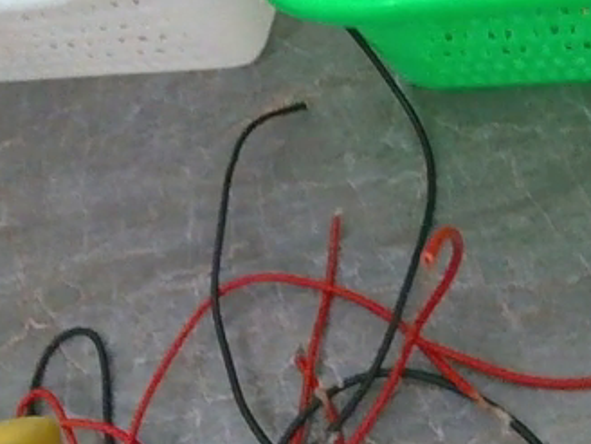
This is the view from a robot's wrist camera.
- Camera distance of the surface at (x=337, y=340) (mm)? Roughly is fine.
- Looks like 274 millimetres.
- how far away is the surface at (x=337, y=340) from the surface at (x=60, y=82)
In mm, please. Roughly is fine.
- 236 millimetres
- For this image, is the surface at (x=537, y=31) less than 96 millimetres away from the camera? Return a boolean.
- false
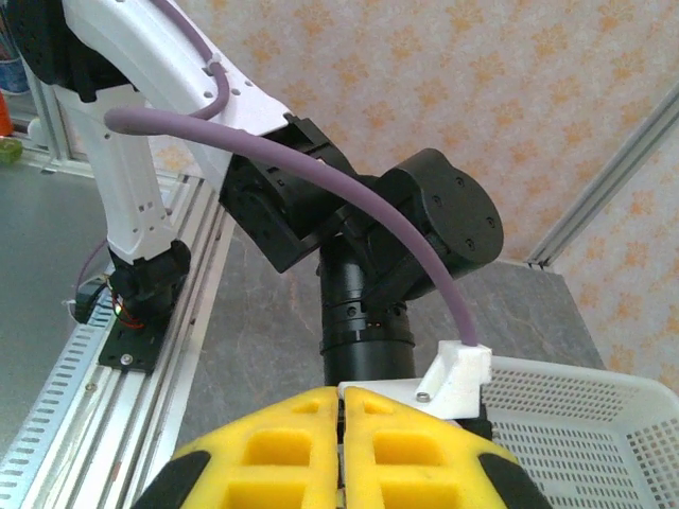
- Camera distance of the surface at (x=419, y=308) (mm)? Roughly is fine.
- Looks like 736 millimetres.
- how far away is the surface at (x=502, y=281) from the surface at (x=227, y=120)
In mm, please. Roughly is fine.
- 718 millimetres
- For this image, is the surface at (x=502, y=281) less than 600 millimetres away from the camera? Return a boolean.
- false
